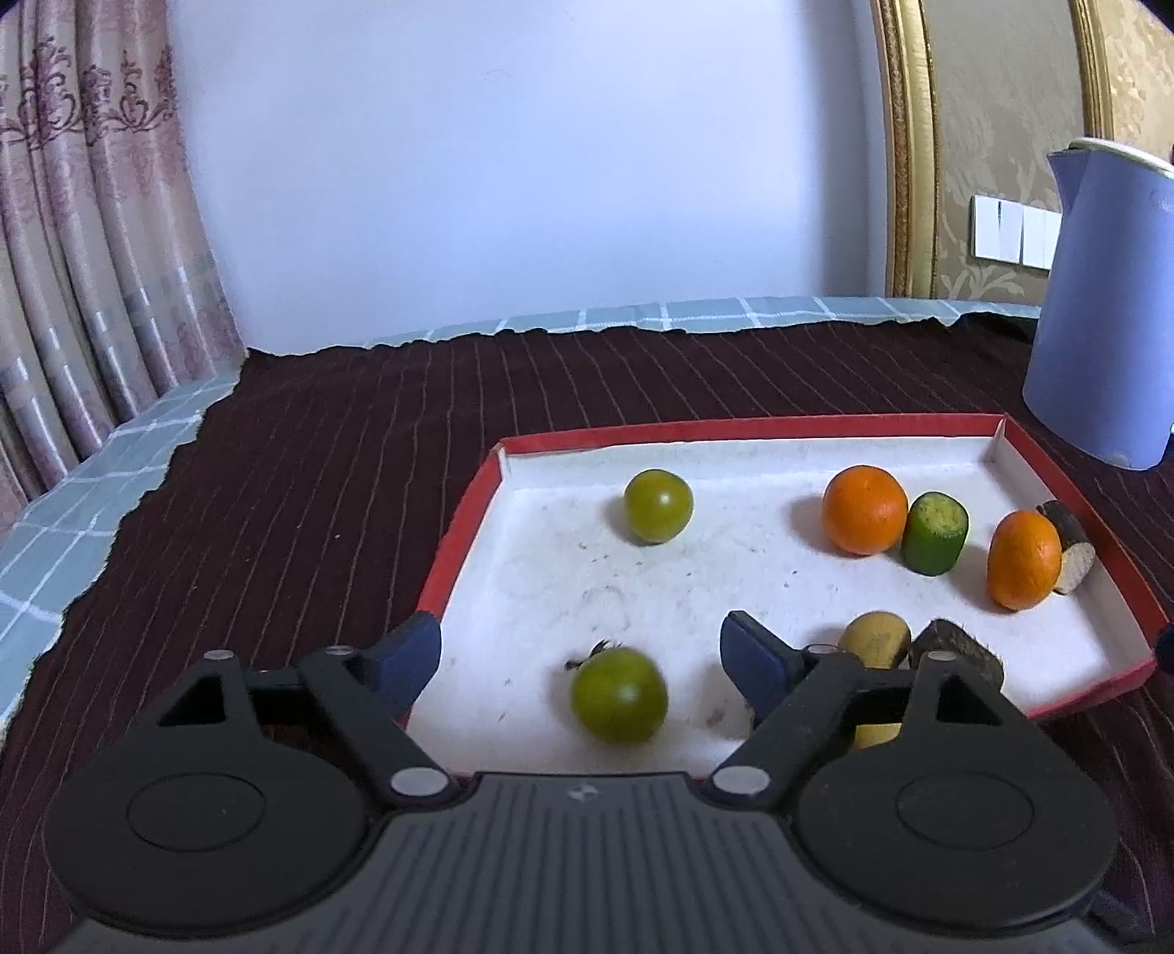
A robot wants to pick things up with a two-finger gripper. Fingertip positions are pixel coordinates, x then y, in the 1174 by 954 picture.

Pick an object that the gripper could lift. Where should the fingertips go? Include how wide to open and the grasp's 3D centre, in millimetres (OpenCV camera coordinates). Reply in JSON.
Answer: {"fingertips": [[605, 528], [713, 517]], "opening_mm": 53, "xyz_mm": [37, 17, 264]}

